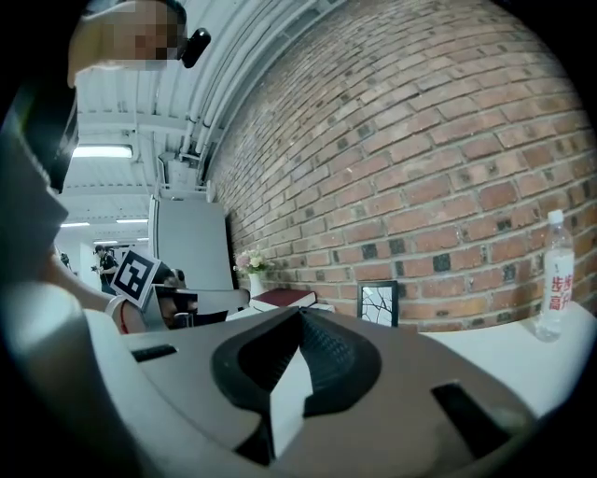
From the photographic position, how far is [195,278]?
807mm

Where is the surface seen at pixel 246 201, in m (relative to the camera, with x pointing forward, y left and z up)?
(0.905, 0.358, 0.230)

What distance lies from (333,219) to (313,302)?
31.4 centimetres

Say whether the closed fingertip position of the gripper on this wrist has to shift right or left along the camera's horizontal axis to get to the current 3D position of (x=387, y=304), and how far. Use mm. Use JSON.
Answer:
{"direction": "right", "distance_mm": 236}

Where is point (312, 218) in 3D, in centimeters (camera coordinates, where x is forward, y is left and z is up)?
(52.0, -4.9, 6.1)

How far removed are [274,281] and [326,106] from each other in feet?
2.72

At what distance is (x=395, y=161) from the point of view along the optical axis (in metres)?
0.30

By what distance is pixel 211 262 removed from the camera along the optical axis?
914mm

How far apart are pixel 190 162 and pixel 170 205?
155.1cm

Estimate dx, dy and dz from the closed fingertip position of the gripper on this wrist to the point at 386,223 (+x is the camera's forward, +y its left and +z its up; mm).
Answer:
(233, -238, 84)

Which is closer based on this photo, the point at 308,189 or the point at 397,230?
the point at 397,230

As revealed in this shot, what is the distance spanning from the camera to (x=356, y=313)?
40.0 centimetres

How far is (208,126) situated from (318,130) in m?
1.54

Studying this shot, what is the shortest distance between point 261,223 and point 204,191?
134.2 centimetres

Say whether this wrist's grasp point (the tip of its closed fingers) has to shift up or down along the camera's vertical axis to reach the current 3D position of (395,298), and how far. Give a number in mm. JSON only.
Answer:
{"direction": "down", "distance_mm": 108}

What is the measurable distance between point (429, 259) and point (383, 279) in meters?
0.13

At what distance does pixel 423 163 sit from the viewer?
0.845 feet

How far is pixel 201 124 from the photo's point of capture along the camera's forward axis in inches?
45.75

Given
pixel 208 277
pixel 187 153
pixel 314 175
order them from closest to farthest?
pixel 314 175
pixel 208 277
pixel 187 153

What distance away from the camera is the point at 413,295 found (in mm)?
288

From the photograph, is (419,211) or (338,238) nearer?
(419,211)

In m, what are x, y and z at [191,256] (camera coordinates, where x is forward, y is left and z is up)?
(0.824, 0.742, -0.145)

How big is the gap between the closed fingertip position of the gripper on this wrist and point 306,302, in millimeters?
409

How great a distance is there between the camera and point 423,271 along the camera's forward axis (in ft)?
0.90

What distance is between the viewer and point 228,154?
49.20 inches

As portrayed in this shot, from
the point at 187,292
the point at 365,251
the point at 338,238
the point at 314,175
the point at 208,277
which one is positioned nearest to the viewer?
the point at 187,292

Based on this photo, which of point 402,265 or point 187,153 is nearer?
point 402,265
